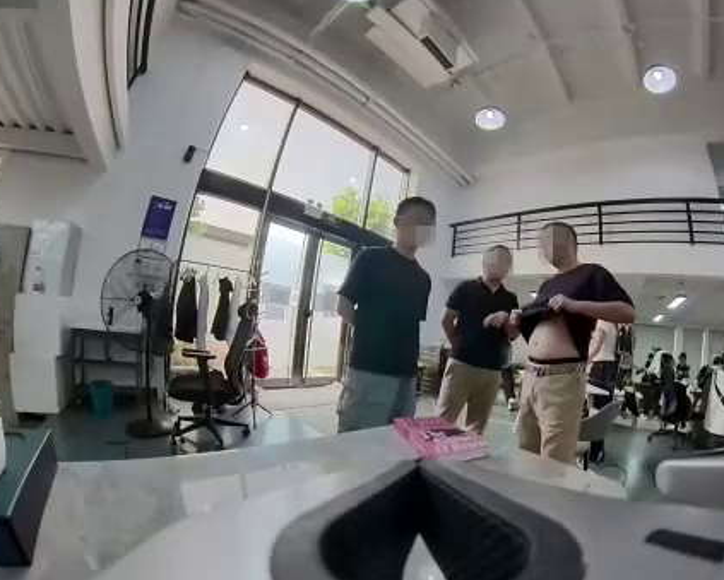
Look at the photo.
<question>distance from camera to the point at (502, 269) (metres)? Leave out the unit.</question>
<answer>1.44</answer>
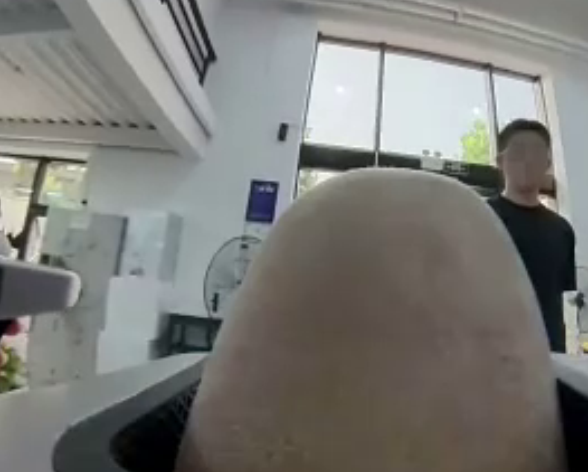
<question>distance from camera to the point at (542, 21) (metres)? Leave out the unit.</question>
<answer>3.47</answer>
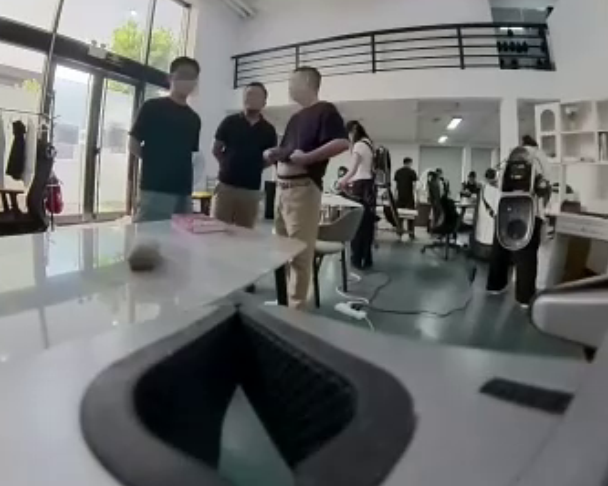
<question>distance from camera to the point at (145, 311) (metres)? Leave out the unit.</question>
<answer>0.43</answer>
